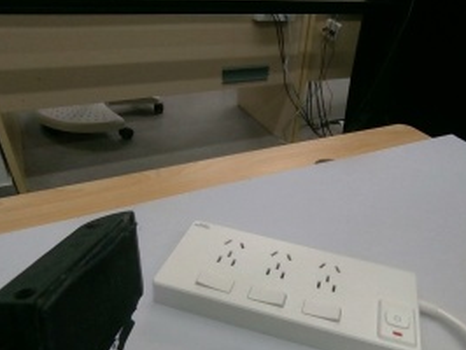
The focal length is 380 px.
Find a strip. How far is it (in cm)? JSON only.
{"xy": [289, 289], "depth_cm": 31.2}
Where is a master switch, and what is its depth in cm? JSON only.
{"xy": [396, 322], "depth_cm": 29.3}
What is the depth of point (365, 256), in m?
0.389
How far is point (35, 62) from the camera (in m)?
1.202
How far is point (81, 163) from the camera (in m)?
1.617
